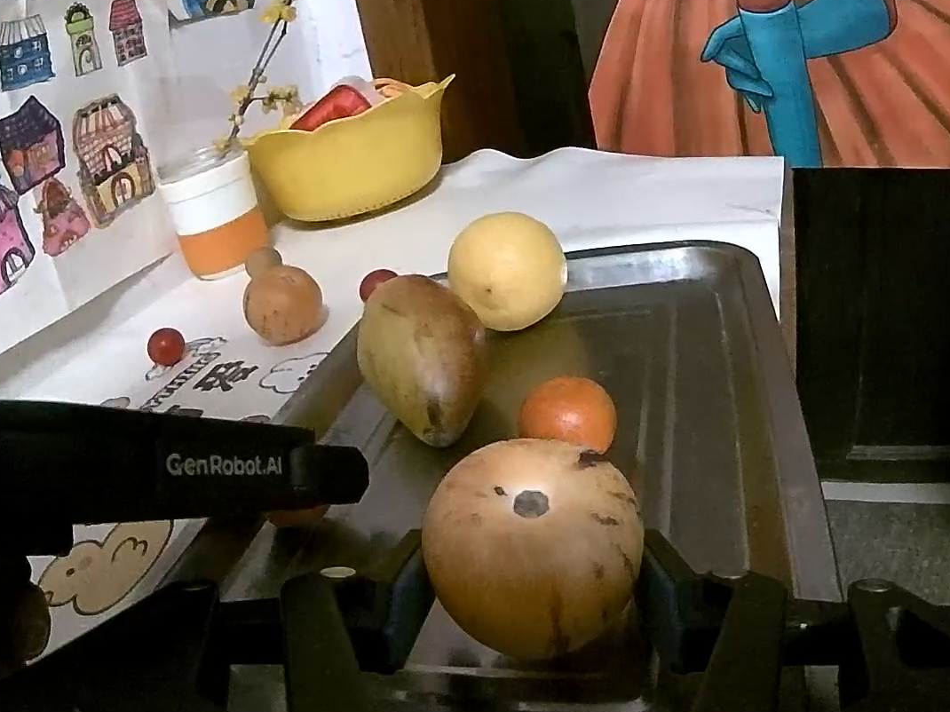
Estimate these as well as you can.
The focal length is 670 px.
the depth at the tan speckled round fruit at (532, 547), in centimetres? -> 11.4 centimetres
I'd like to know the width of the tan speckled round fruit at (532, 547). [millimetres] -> 41 millimetres
